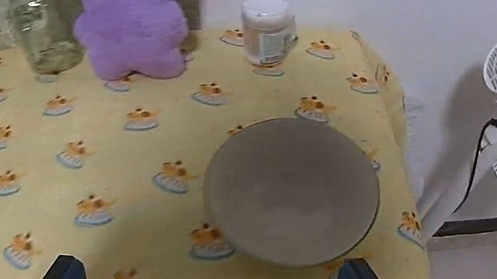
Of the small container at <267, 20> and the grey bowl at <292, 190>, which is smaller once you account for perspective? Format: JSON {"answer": "small container"}
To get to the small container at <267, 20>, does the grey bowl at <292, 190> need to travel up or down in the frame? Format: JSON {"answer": "up"}
